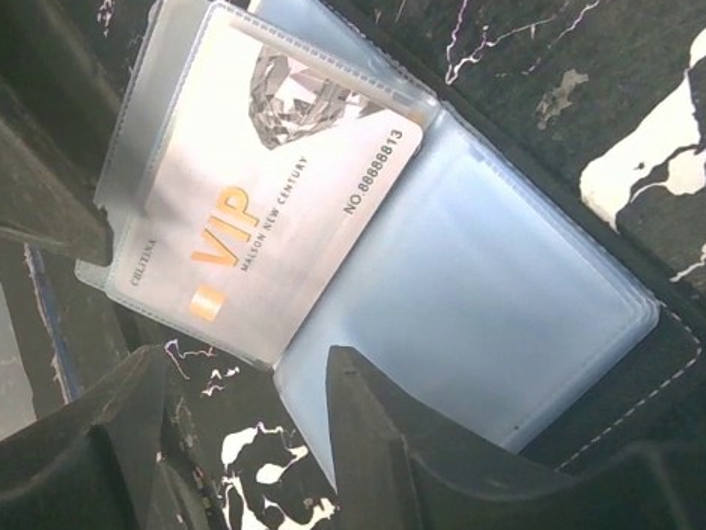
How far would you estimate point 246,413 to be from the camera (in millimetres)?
222

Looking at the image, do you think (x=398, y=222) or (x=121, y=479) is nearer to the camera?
(x=121, y=479)

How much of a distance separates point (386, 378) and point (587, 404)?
0.050 m

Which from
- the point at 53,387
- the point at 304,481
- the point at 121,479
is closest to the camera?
the point at 121,479

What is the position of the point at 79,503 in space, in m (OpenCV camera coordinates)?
(-0.033, 0.029, 0.074)

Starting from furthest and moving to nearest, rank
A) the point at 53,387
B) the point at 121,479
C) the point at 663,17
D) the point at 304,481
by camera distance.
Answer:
1. the point at 53,387
2. the point at 304,481
3. the point at 663,17
4. the point at 121,479

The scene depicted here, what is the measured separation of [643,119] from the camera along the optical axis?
13.3 centimetres

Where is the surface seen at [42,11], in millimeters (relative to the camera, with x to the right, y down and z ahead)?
(-76, -62, 150)

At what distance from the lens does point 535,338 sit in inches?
5.58

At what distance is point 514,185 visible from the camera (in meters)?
0.144

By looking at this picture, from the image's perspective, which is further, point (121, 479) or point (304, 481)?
point (304, 481)

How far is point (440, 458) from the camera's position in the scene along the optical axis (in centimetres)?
8.2

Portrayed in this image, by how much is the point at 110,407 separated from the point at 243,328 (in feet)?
0.285

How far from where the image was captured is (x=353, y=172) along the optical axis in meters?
0.157

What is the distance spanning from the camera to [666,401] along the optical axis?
0.437ft

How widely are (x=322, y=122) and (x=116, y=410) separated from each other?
0.082 metres

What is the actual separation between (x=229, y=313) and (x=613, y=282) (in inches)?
3.78

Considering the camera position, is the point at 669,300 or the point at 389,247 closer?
the point at 669,300

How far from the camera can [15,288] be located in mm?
368

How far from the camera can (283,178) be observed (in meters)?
0.157

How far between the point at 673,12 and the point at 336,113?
0.217 feet

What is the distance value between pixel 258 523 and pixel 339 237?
11.4 centimetres

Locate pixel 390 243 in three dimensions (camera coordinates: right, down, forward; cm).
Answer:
(0.9, -0.5, 16.4)
